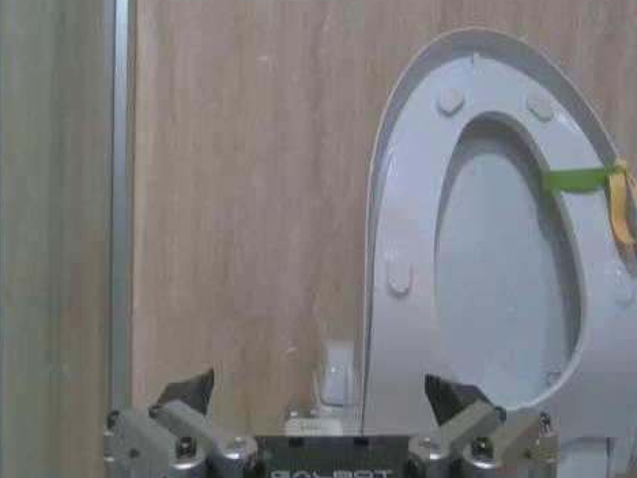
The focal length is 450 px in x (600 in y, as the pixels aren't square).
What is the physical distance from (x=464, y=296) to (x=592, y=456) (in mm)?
234

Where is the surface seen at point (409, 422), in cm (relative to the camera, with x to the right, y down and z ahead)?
(11.9, 18.2, 58.3)

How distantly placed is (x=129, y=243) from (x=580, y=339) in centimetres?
78.2

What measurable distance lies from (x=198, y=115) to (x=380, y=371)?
0.553 metres

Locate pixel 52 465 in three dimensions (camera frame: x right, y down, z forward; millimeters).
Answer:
(-494, 314, 795)

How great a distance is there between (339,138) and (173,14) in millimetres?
381

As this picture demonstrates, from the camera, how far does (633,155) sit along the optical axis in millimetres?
973

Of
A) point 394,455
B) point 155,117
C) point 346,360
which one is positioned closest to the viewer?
point 394,455

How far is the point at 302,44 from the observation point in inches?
35.42

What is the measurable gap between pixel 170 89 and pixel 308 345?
48.3cm

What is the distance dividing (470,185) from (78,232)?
0.678 metres

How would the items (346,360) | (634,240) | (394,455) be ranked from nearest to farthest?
1. (394,455)
2. (634,240)
3. (346,360)

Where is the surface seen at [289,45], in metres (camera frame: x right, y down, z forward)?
(-0.060, -0.293, 0.897)

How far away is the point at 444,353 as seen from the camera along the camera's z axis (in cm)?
57.3

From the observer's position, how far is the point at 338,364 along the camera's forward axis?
77.1 centimetres

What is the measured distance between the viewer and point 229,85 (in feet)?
2.927

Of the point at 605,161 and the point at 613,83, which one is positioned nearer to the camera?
the point at 605,161

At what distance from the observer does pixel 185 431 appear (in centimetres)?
14.5

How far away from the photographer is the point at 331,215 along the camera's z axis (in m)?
0.923

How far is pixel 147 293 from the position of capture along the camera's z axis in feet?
2.930

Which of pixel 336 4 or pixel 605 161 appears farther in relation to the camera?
pixel 336 4

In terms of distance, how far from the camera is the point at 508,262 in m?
0.666

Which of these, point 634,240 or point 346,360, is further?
point 346,360
